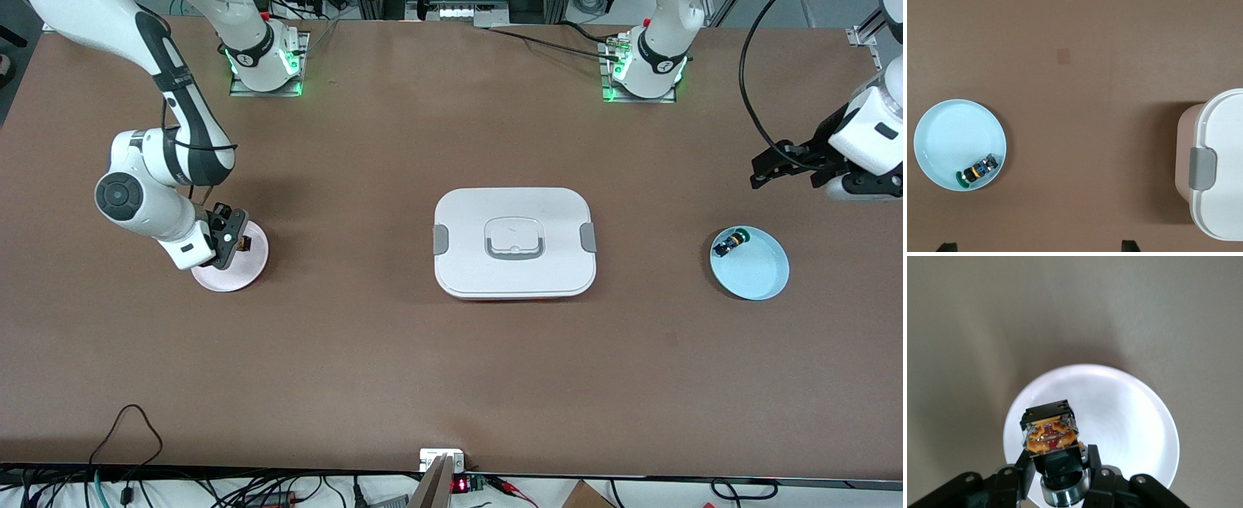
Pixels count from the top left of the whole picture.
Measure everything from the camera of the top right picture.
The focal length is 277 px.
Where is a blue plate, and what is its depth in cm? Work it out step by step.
Pixel: (945, 135)
Edge pixels: (913, 145), (1006, 145)
Span in pixels = 1006 - 913 = 93 px
Physical span ≈ 18.7 cm
Depth = focal length * physical span / span in pixels = 277 * 18.7 / 93 = 55.7 cm
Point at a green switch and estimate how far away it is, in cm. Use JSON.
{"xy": [975, 173], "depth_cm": 53.5}
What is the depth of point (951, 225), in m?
0.591
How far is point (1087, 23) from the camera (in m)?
0.534
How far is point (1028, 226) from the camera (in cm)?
58.9
